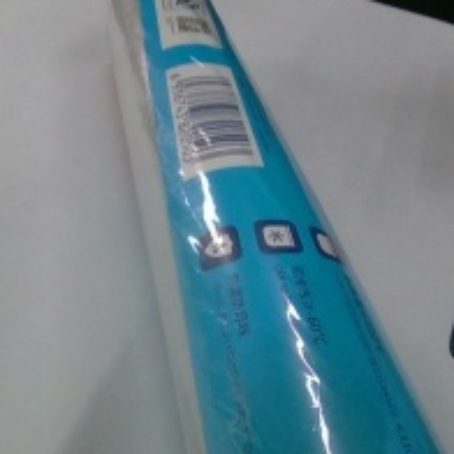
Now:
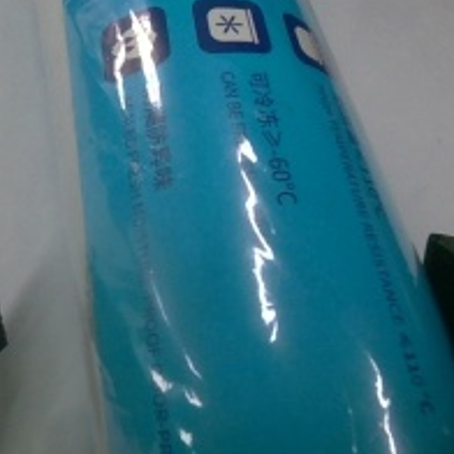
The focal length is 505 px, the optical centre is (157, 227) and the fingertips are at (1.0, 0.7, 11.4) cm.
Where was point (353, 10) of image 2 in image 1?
[357, 209]
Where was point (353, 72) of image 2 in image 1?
[360, 255]
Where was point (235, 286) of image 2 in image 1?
[296, 397]
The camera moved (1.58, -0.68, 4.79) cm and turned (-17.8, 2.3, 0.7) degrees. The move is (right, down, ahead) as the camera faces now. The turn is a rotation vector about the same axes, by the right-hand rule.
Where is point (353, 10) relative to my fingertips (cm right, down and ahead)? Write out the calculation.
In image 1: (357, 209)
Lens distortion: small, but the point shifts too little to triangulate reliably
Depth by eye ≈ 17.5 cm
Right of the camera = (x - centre x) · depth / focal length = (353 - 157) · 17.5 / 505 = 6.8 cm
Down from the camera = (y - centre y) · depth / focal length = (10 - 227) · 17.5 / 505 = -7.5 cm
From the fingertips = (right, down, depth) - fingertips = (6.8, -7.5, 17.5) - (1.0, 0.7, 11.4) = (5.8, -8.2, 6.1) cm
Between the fingers? no
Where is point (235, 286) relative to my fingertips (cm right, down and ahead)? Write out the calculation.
In image 1: (296, 397)
Lens distortion: small
Corrected for the turn = (296, 397) rotated by (17.8, -2.3, -0.7) degrees = (269, 232)
Shift in y = 232 - 286 = -54 px
Pixels from centre = 232 - 227 = 5 px
Depth = (focal length · move down - pixels from centre · move ahead) / shift = (505 · (-0.68) - 5 · 4.79) / (-54) = (-343.4 - 23.95) / (-54) = -367.35 / (-54) = 6.8 cm
Right of the camera = (x - centre x) · depth / focal length = (235 - 157) · 6.8 / 505 = 1.1 cm
Down from the camera = (y - centre y) · depth / focal length = (286 - 227) · 6.8 / 505 = 0.8 cm
From the fingertips = (right, down, depth) - fingertips = (1.1, 0.8, 6.8) - (1.0, 0.7, 11.4) = (0.1, 0.1, -4.6) cm
Between the fingers? maybe
